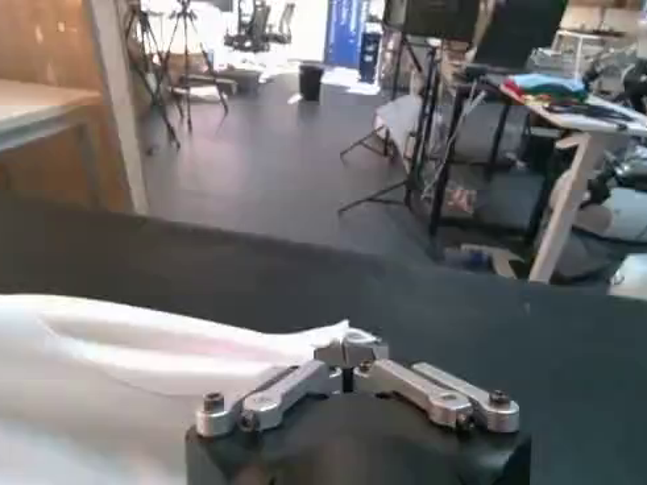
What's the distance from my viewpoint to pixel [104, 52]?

0.91m.

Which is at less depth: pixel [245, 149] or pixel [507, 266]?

Pixel [507, 266].

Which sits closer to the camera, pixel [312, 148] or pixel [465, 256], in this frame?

Pixel [465, 256].

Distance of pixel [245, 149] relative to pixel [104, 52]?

2.44m.

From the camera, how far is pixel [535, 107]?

1.39m.

